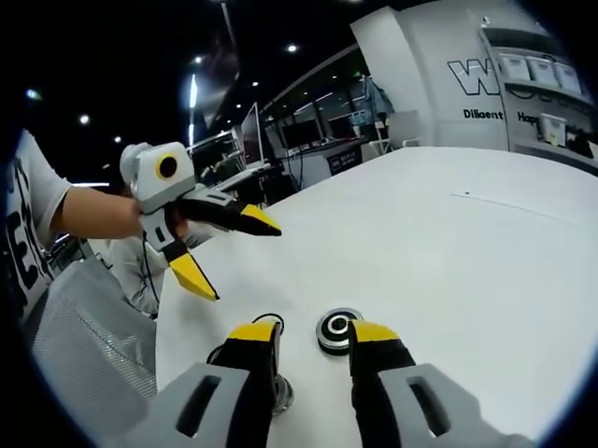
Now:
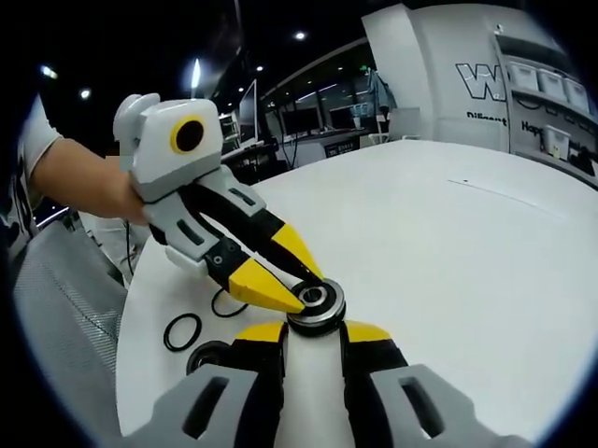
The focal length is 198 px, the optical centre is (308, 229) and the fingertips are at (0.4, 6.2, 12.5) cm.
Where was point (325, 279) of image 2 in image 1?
[347, 310]
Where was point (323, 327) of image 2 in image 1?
[343, 350]
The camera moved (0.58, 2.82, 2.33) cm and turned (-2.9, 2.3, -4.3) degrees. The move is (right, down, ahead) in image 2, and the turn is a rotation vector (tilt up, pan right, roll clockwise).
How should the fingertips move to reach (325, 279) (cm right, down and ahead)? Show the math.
Same point in image 1: (347, 310)
Lens distortion: too large to triangulate
Depth: about 13.9 cm
Right of the camera = (x - centre x) * depth / focal length = (325 - 308) * 13.9 / 198 = 1.2 cm
Down from the camera = (y - centre y) * depth / focal length = (279 - 229) * 13.9 / 198 = 3.5 cm
From the fingertips = (right, down, depth) - fingertips = (1.2, 3.5, 13.9) - (0.4, 6.2, 12.5) = (0.8, -2.7, 1.4) cm
If I closed now, would that point be between the fingertips? no
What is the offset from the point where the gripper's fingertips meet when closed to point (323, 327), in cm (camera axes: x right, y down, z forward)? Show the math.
Same point in image 1: (343, 350)
Lens distortion: too large to triangulate
Depth: about 11.4 cm
Right of the camera: about 1.0 cm
Down from the camera: about 6.1 cm
From the fingertips = (right, down, depth) - fingertips = (1.0, 6.1, 11.4) - (0.4, 6.2, 12.5) = (0.6, -0.1, -1.1) cm
If I closed now, would that point be between the fingertips? yes
